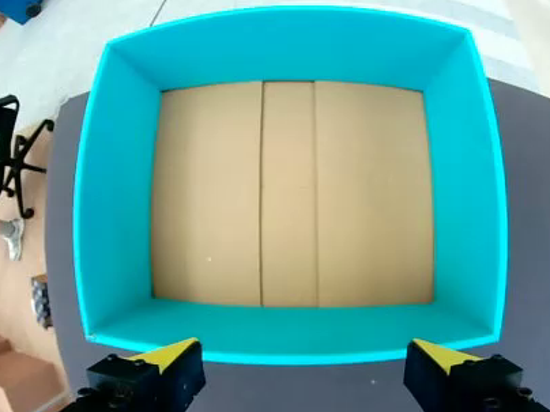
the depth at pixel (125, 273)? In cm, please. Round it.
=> 29 cm.
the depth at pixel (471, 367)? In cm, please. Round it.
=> 6 cm.
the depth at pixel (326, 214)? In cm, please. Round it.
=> 33 cm.
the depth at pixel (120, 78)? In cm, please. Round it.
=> 27 cm.
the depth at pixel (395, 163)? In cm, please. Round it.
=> 33 cm.
